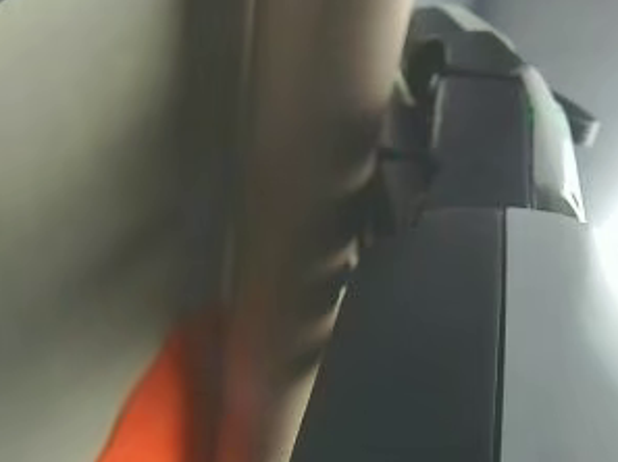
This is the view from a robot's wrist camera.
Which is farther out, the point at <600, 9> or the point at <5, 300>?
Seen from the camera, of the point at <600, 9> and the point at <5, 300> the further one is the point at <600, 9>.
how far away is the point at <11, 396> from the camera in this shot
Give it in cm.
In this image, the depth of the point at <11, 396> is roughly 11.7 centimetres.
How far does the point at <88, 286> lie from the point of view of this shot? Give it in cm.
Along the camera's viewing axis, the point at <88, 286> is 12.3 centimetres out.
Tell me the distance between the camera and the point at <157, 261>. Give it in cm.
Along the camera's viewing axis, the point at <157, 261> is 13.9 centimetres out.
How far apart, point to point, are the point at <600, 9> and the point at <40, 315>? Give it in cm.
Taking depth into account, the point at <600, 9> and the point at <40, 315> are 23.6 centimetres apart.
What distance separates the point at <28, 388> from the camera? Give it in cm.
The depth at the point at <28, 388> is 11.9 centimetres.
Taking 6 centimetres as the threshold, is the point at <40, 315> beyond it from the camera? Return a boolean.
True
